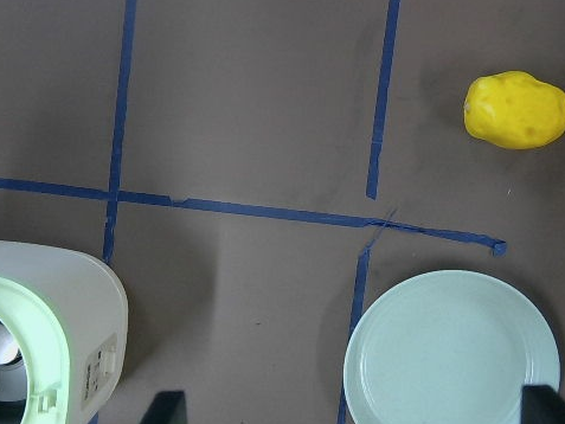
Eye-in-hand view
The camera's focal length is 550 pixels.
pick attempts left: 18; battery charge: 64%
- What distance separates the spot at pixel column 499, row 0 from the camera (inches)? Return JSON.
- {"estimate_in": 19.2}
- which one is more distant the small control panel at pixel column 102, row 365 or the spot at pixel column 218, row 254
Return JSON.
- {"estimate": "spot at pixel column 218, row 254"}
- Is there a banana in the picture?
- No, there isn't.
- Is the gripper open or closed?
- The gripper is open, with its two tips spread well apart.
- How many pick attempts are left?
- 18 pick attempts
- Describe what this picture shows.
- A grey-brown surface marked with blue tape lines holds a pale round plate, a lumpy yellow object and a white appliance with a light green front, with dark gripper tips at the bottom edge.
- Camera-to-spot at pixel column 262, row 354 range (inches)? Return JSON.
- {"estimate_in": 21.3}
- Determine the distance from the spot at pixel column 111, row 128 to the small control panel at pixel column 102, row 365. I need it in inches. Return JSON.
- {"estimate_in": 8.5}
